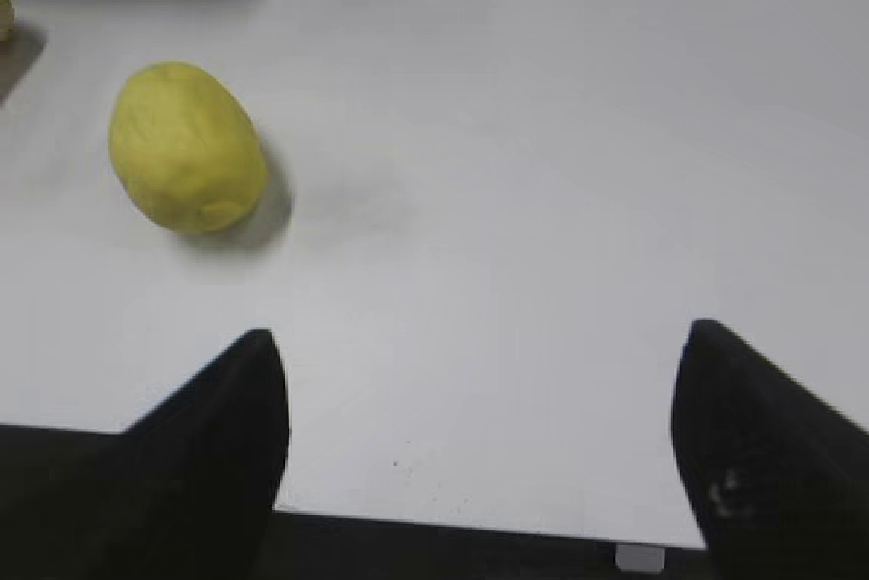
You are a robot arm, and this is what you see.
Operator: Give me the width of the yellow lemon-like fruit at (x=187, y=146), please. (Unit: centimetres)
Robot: Roughly 6.1 centimetres
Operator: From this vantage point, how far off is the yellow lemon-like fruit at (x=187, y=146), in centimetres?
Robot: Roughly 31.4 centimetres
